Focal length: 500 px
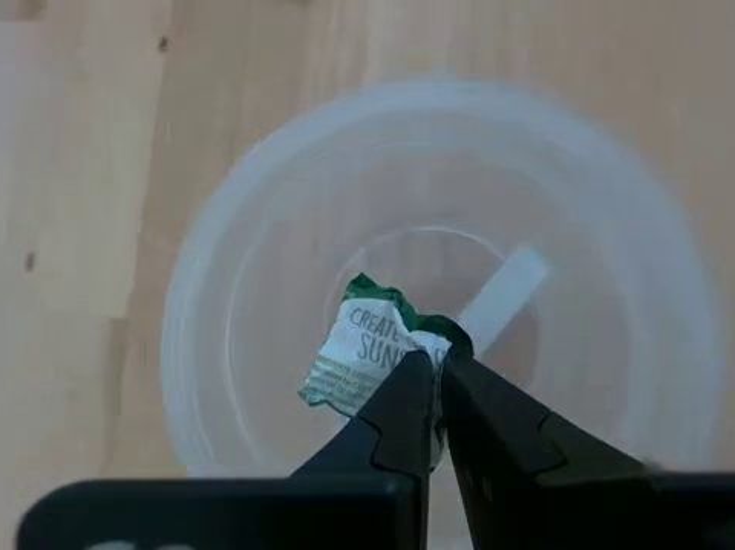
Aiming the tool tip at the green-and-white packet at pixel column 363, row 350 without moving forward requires 15 millimetres to the left and 2 millimetres up.
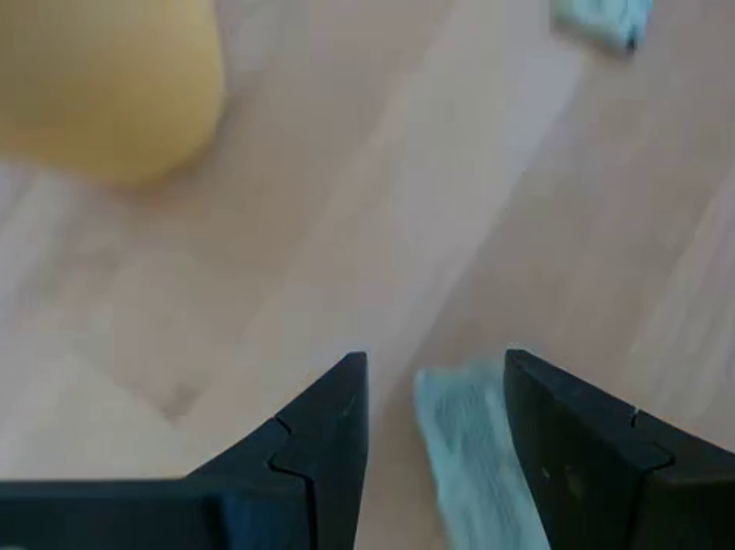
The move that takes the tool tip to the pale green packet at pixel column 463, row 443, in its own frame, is 9 millimetres to the right, 26 millimetres down and 7 millimetres forward.
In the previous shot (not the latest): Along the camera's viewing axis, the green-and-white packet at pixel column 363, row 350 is 112 millimetres out.
